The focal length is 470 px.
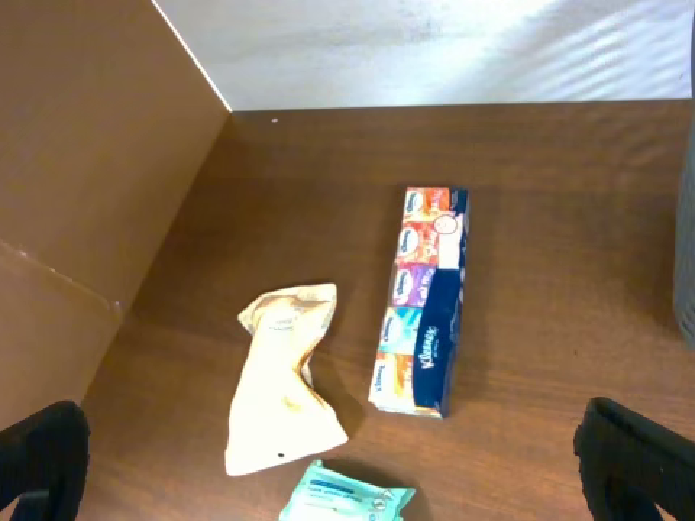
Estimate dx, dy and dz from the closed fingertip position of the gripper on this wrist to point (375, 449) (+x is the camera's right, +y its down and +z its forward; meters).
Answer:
(0.031, 0.170, 0.409)

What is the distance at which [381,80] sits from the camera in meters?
0.706

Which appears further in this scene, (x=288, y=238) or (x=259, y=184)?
(x=259, y=184)

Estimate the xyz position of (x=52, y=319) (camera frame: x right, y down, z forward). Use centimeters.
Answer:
(-38.9, 7.7, 61.9)

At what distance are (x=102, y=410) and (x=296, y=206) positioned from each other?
1.300 feet

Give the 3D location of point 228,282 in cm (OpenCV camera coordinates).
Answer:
(-17.3, 3.3, 68.4)

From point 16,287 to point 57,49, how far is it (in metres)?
0.300

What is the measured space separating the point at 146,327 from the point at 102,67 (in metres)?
0.371

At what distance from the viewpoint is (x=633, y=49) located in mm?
546

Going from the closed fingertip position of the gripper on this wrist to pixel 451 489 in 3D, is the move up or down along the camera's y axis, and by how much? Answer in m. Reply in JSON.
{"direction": "down", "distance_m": 0.194}

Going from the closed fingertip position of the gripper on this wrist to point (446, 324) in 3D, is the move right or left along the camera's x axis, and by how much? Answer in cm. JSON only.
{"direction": "right", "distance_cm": 10.5}

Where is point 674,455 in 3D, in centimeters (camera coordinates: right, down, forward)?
(4.8, 2.9, 6.8)

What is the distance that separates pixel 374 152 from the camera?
0.709 m

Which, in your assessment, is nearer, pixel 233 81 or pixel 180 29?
pixel 180 29

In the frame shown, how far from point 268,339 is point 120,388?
0.247 metres

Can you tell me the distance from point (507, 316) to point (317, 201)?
0.321 meters

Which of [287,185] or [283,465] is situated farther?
[287,185]

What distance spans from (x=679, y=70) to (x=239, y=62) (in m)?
0.615

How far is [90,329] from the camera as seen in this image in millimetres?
671

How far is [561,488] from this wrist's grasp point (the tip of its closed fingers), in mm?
430

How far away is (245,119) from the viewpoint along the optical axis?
0.856 m

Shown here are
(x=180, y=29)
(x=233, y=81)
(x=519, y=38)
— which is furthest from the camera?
(x=233, y=81)

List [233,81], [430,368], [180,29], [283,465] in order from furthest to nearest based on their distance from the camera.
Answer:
1. [233,81]
2. [180,29]
3. [283,465]
4. [430,368]

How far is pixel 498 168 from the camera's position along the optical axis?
0.622 meters

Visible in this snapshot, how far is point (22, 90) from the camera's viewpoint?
0.556 meters

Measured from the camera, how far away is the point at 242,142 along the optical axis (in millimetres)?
827

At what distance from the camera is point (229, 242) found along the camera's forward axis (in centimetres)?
72.1
